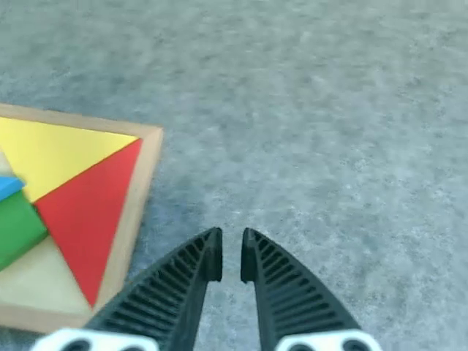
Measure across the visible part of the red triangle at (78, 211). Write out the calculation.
Actual size: about 4.7 cm
Opposite edges: (38, 200), (117, 223)
Size in pixels = sqrt((117 - 38)^2 + (223 - 200)^2) = 82 px
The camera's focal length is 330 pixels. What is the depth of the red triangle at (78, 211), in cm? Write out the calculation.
Distance from the camera = focal length * actual size / size in pixels = 330 * 4.7 / 82 = 18.9 cm
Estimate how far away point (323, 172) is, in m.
0.202
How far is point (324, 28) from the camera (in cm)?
24.0
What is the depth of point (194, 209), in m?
0.193
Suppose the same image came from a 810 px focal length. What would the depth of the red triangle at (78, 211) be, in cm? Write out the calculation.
Distance from the camera = focal length * actual size / size in pixels = 810 * 4.7 / 82 = 46.4 cm
